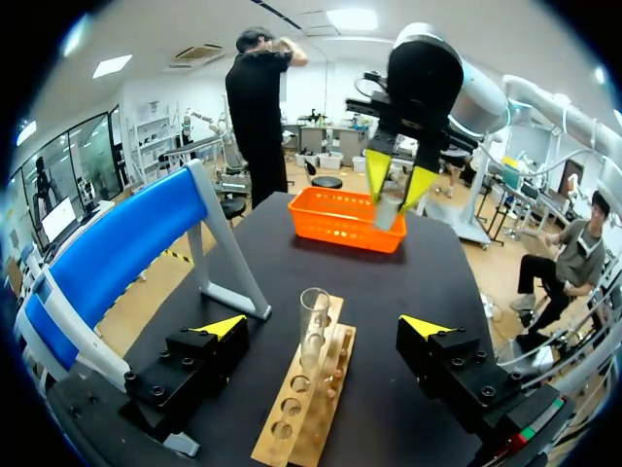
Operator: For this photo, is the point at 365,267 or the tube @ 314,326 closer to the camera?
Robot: The tube @ 314,326
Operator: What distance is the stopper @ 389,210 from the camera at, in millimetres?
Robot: Around 145 millimetres
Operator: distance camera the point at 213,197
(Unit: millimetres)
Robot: Around 233 millimetres
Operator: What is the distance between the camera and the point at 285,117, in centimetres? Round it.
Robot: Around 475 centimetres
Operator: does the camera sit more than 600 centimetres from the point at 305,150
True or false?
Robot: False
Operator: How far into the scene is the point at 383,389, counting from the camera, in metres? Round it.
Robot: Around 0.24 metres
